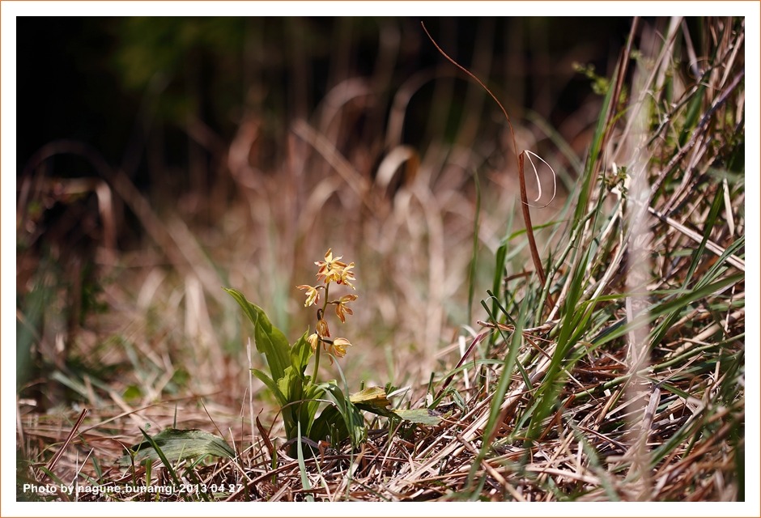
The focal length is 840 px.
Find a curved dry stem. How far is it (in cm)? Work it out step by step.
Pixel: (520, 170)
Edges: (420, 22), (554, 303)
Size in the image = sqrt((554 - 420)^2 + (303 - 22)^2) = 311 px
Actual size ≈ 44.5 cm
Depth = focal length * actual size / size in the image = 840 * 44.5 / 311 = 120.2 cm
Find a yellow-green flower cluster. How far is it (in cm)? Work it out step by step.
Pixel: (341, 303)
Edges: (330, 362), (331, 248)
Size in the image = sqrt((331 - 330)^2 + (362 - 248)^2) = 114 px
Actual size ≈ 15.1 cm
Depth = focal length * actual size / size in the image = 840 * 15.1 / 114 = 111.3 cm
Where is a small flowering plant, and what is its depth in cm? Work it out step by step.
Pixel: (299, 355)
Edges: (316, 261), (325, 438)
Size in the image = sqrt((325 - 316)^2 + (438 - 261)^2) = 177 px
Actual size ≈ 24.3 cm
Depth = focal length * actual size / size in the image = 840 * 24.3 / 177 = 115.3 cm
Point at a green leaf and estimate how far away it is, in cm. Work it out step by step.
Pixel: (181, 446)
Edges: (129, 448), (227, 444)
Size in the image = sqrt((227 - 129)^2 + (448 - 444)^2) = 98 px
Actual size ≈ 13.5 cm
Depth = focal length * actual size / size in the image = 840 * 13.5 / 98 = 115.7 cm
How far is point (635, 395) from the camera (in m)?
1.178
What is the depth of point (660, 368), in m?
1.232
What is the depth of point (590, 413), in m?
1.183
